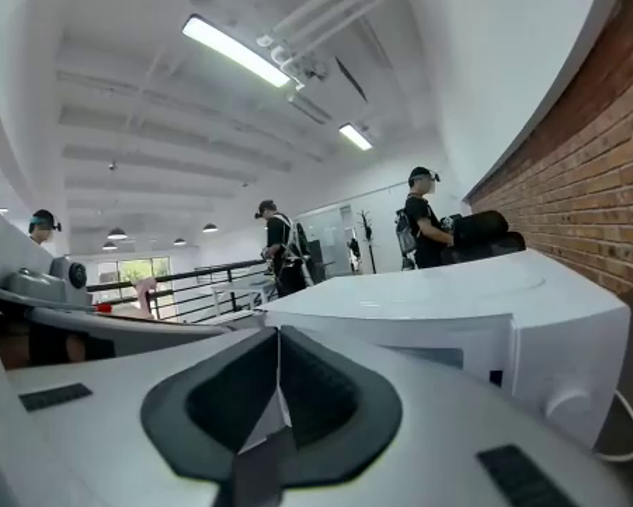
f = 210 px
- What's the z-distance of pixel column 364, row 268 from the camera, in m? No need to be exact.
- Pixel column 364, row 268 sits about 5.1 m away.
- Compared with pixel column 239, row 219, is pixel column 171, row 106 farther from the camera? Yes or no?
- No
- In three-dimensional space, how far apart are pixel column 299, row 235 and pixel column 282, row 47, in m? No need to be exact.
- 1.9 m
